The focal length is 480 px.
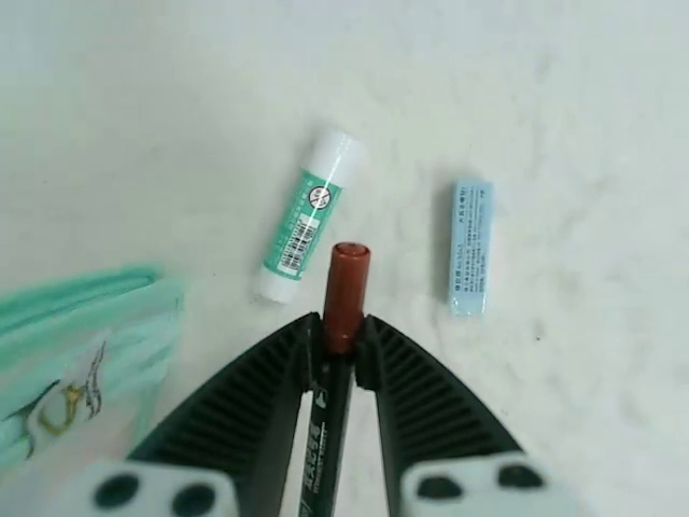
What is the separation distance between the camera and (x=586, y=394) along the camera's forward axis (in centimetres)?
22.3

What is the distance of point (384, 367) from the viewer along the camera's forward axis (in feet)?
0.37

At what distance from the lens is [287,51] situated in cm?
22.0

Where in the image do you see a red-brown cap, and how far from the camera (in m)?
(348, 283), 0.129 m

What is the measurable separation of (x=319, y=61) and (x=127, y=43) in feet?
0.30

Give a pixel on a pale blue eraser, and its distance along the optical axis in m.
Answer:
[472, 249], 0.209 m

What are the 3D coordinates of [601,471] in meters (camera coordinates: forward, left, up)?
(0.226, -0.114, -0.099)

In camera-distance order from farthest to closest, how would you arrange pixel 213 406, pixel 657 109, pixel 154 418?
1. pixel 154 418
2. pixel 657 109
3. pixel 213 406

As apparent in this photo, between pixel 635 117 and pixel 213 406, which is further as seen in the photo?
pixel 635 117

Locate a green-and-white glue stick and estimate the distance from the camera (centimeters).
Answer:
[306, 214], 20.9 centimeters

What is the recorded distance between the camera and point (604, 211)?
0.695 ft

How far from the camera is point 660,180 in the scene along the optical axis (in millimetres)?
208

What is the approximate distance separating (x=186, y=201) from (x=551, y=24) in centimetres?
18.1

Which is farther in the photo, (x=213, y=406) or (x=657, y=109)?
(x=657, y=109)

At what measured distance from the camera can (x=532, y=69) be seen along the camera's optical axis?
20.8 cm

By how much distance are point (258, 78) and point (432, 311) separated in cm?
13.4

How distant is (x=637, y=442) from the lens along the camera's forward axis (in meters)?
0.22

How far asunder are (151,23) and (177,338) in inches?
5.94

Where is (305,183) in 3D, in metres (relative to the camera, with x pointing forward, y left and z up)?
(0.208, 0.022, 0.032)

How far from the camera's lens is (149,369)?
0.25 meters
